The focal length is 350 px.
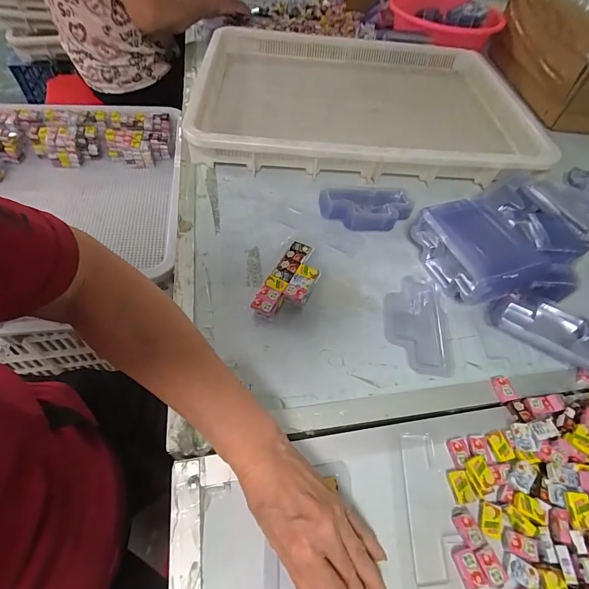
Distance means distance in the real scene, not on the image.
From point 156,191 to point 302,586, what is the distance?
2.115 feet

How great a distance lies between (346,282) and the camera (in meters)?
0.463

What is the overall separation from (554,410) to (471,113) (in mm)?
626

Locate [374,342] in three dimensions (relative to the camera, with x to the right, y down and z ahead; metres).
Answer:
(0.095, 0.058, 0.419)

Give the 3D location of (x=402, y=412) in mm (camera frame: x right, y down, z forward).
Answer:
(114, 125, 371)

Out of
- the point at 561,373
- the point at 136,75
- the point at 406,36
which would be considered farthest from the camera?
the point at 136,75

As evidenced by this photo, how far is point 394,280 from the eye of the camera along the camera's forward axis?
0.470 metres

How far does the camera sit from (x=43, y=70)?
1.216 meters

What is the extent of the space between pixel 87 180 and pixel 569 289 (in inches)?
33.01

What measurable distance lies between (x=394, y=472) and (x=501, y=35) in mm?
1221

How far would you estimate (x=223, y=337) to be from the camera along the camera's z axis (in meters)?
0.410

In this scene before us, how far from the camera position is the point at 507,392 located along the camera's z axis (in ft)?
1.267

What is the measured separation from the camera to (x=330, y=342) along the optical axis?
41.7 centimetres

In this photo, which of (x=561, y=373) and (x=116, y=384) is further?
(x=116, y=384)

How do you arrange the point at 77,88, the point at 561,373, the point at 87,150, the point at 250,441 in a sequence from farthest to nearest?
the point at 77,88 > the point at 87,150 > the point at 561,373 > the point at 250,441

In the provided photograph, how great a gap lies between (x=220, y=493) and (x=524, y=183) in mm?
618

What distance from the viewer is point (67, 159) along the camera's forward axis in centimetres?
69.1

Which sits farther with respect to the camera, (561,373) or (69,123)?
(69,123)

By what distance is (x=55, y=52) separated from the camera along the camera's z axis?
1127mm

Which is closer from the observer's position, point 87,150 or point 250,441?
point 250,441

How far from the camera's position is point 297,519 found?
0.832 ft

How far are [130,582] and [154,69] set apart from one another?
1.067 meters

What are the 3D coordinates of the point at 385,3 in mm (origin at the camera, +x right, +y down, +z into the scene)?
(250, -803, 972)
